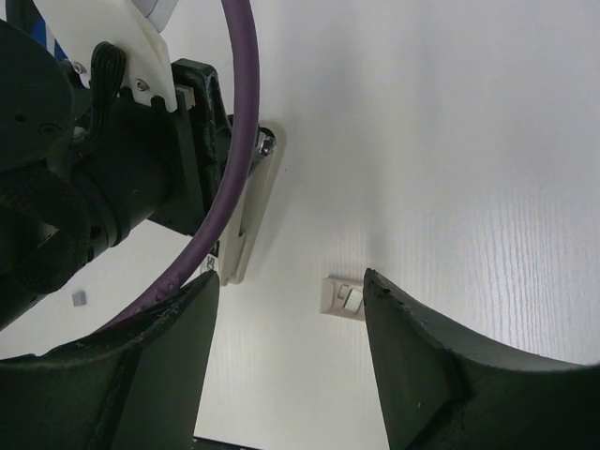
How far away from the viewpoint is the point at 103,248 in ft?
0.56

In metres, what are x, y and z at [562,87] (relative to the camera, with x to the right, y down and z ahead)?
(0.190, -0.102, 0.263)

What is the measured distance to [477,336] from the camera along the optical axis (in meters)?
0.08

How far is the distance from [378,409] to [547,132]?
0.833ft

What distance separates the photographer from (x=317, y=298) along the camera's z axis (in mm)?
324

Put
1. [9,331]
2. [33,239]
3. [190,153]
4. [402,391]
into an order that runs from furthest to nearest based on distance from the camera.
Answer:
[9,331], [190,153], [33,239], [402,391]

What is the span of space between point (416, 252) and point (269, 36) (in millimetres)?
236

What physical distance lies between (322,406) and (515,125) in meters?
0.28

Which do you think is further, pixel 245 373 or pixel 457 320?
pixel 245 373

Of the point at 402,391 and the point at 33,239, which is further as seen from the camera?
the point at 33,239

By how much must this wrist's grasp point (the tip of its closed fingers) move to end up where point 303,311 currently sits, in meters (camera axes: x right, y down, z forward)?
(0.007, 0.054, 0.179)

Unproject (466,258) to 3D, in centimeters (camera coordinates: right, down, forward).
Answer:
(13.0, 2.3, 28.5)

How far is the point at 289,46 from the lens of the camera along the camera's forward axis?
33.1 cm

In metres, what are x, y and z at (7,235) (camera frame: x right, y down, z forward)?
(-0.102, 0.003, 0.126)

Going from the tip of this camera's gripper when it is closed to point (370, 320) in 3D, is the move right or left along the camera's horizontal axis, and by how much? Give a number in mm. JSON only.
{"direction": "right", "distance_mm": 29}

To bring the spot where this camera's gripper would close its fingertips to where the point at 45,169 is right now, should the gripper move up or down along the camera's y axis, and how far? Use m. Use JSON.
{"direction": "up", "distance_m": 0.040}

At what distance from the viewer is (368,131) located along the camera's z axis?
0.31 meters

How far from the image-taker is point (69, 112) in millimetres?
126

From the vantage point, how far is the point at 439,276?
0.29 metres

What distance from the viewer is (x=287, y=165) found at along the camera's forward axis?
0.33m

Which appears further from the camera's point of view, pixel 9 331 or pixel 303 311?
pixel 9 331

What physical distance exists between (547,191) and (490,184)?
0.04 m

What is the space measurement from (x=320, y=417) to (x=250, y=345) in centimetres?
8.9

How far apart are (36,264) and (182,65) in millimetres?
110

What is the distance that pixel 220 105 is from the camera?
0.19m

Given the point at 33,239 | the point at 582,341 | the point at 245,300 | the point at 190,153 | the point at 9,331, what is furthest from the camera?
the point at 9,331

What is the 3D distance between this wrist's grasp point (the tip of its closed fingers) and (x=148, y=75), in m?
0.11
